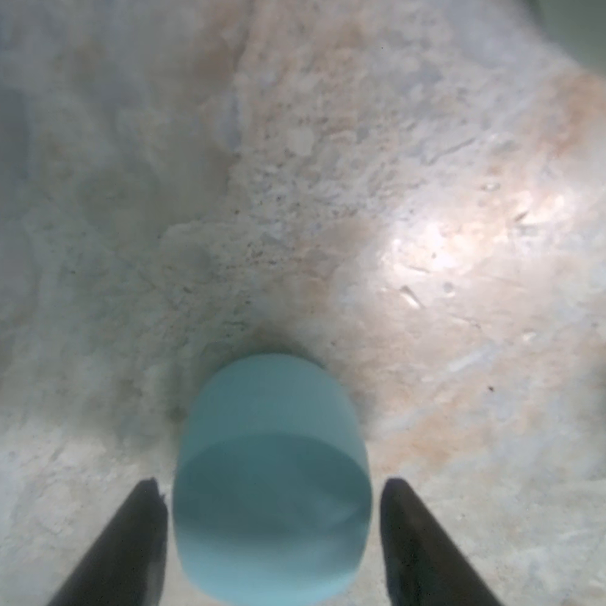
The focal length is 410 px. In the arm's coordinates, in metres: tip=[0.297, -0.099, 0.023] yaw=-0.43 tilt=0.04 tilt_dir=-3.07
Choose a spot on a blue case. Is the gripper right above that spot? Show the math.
Blue case: at (268, 484)
Spot straight below the gripper: (269, 494)
Error right in the picture: about 0.001 m
Error up in the picture: about 0.020 m
Picture right, in the arm's axes = (cos(yaw), sin(yaw)) = (cos(-0.43), sin(-0.43)) = (0.909, -0.417)
Picture up, in the arm's axes = (-sin(yaw), cos(yaw)) = (0.417, 0.909)
Move = error right * picture right + error up * picture up = 0.001 * (0.909, -0.417) + 0.020 * (0.417, 0.909) = (0.009, 0.018) m
Goal = tip + move = (0.297, -0.099) + (0.009, 0.018) = (0.306, -0.081) m
Distance to move = sqrt(0.009^2 + 0.018^2) = 0.02012 m
Lined up (within 0.02 m)? 0.02012 >= 0.02, so no
